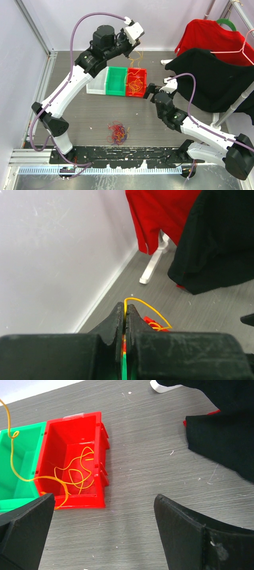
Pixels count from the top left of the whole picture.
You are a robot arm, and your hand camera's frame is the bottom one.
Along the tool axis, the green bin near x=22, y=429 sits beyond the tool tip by 24 centimeters.
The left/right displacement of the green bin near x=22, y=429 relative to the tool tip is 18 centimeters to the left.
